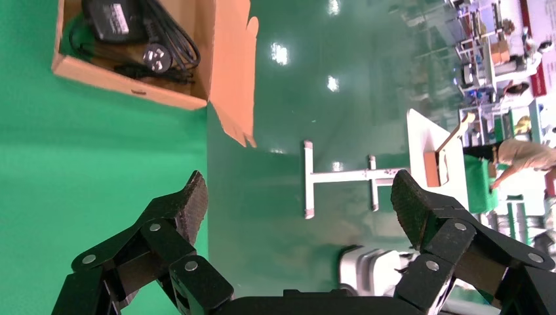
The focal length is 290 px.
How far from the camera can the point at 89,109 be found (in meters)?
0.35

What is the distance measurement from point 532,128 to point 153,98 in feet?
18.26

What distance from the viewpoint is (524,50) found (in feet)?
14.00

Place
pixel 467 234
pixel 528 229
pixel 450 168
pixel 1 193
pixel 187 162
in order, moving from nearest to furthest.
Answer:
1. pixel 467 234
2. pixel 1 193
3. pixel 187 162
4. pixel 450 168
5. pixel 528 229

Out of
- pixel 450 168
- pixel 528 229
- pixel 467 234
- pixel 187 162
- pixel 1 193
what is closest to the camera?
pixel 467 234

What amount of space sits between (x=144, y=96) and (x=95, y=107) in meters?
0.06

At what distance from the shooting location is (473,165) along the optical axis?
2457 mm

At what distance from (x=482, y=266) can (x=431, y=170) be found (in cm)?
132.8

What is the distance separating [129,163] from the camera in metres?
0.38

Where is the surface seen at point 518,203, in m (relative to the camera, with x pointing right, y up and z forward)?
(3.383, -0.610, 4.016)

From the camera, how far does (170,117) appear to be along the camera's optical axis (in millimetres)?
429

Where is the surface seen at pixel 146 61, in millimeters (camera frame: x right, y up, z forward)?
(-190, 141, 405)

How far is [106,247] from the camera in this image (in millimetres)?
92

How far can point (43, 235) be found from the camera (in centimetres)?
30.6

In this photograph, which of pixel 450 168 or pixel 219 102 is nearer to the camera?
pixel 219 102

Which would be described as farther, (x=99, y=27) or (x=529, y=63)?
(x=529, y=63)

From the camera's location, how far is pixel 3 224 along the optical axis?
285 millimetres

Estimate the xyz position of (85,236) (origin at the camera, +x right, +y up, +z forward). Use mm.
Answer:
(-229, -89, 334)

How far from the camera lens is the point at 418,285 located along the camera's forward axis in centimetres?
7.3

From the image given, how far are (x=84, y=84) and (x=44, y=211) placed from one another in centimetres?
15.5

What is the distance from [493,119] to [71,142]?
5630mm

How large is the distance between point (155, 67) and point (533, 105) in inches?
225.15

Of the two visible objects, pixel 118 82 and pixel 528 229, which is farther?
pixel 528 229
